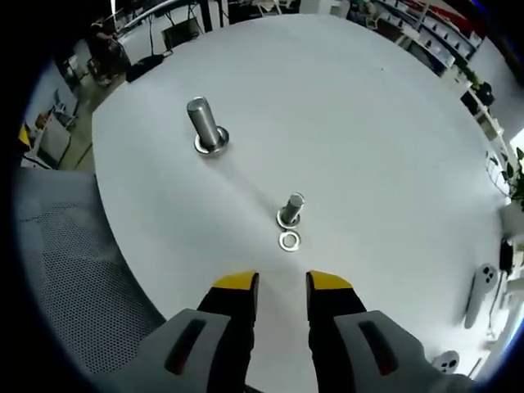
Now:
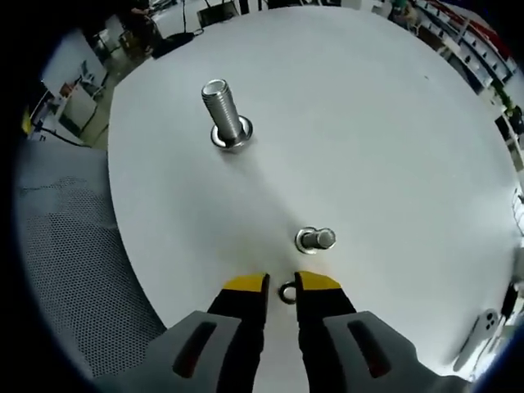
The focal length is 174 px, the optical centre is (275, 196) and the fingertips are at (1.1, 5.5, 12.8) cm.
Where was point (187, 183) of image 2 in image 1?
[176, 189]
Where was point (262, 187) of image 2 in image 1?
[243, 186]
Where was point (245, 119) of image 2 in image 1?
[221, 129]
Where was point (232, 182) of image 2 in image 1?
[217, 183]
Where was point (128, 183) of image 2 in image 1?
[121, 197]
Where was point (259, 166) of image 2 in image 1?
[239, 168]
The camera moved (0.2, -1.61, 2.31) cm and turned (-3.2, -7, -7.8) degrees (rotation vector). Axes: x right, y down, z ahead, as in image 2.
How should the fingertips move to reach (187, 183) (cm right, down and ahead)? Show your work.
Match in image 1: (176, 189)
Lens distortion: too large to triangulate
Depth ≈ 14.4 cm
Right of the camera ≈ -8.1 cm
Down from the camera ≈ -1.2 cm
Offset = (right, down, depth) - fingertips = (-8.1, -1.2, 14.4) - (1.1, 5.5, 12.8) = (-9.2, -6.7, 1.6) cm
Is that point where the fingertips would close? no
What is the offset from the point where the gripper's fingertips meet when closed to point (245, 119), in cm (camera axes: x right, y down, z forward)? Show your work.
Match in image 1: (221, 129)
Lens distortion: small
With the camera's turn undone = (221, 129) rotated by (3.2, 7, 7.8) degrees = (253, 114)
Disparity in x = 253 - 245 = 8 px, too small to triangulate
Depth ≈ 14.1 cm
Right of the camera ≈ -2.7 cm
Down from the camera ≈ -6.7 cm
Offset = (right, down, depth) - fingertips = (-2.7, -6.7, 14.1) - (1.1, 5.5, 12.8) = (-3.8, -12.2, 1.3) cm
Is that point where the fingertips would close? no
